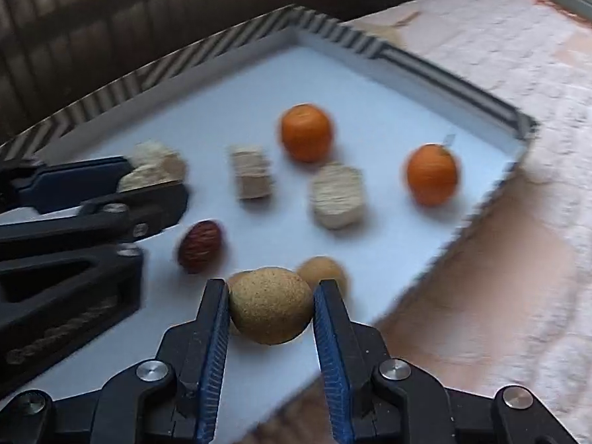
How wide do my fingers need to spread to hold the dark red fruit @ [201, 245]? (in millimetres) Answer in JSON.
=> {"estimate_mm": 22}
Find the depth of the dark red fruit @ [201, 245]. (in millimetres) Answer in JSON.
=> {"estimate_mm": 189}
